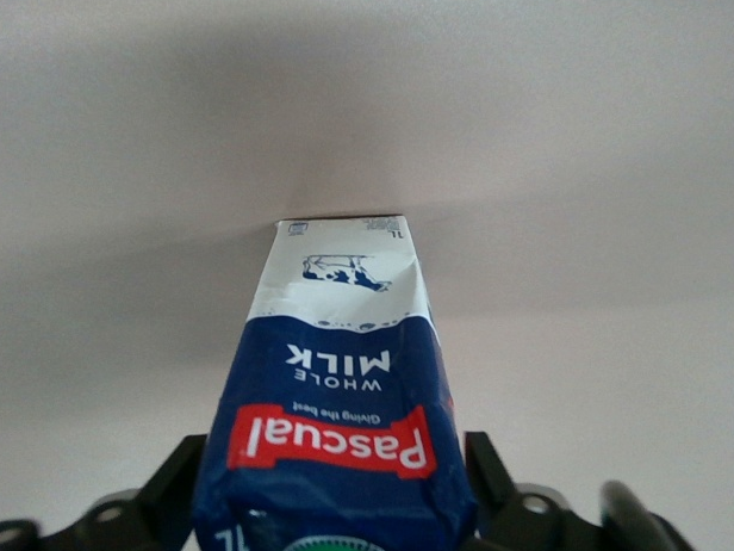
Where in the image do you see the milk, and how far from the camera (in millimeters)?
[335,381], 146 millimeters

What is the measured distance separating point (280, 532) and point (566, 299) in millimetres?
254

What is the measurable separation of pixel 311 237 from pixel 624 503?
0.560 feet

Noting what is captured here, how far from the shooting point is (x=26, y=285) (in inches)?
11.15

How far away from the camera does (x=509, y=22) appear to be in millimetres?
218

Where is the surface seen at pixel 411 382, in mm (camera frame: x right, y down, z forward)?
(14, 33, 144)

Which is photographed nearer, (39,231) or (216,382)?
(39,231)

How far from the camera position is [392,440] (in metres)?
0.124

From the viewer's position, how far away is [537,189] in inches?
10.31

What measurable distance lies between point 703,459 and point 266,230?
0.414 metres

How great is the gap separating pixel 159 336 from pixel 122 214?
8.8 centimetres

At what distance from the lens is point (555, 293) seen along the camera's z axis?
0.983ft

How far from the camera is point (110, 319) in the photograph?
0.298 metres

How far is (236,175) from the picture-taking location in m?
0.252

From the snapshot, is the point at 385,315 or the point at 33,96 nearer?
the point at 385,315

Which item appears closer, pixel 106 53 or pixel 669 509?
pixel 106 53

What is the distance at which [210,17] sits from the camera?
0.699 feet

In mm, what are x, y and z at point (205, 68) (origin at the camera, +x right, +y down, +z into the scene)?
(-79, -101, 224)
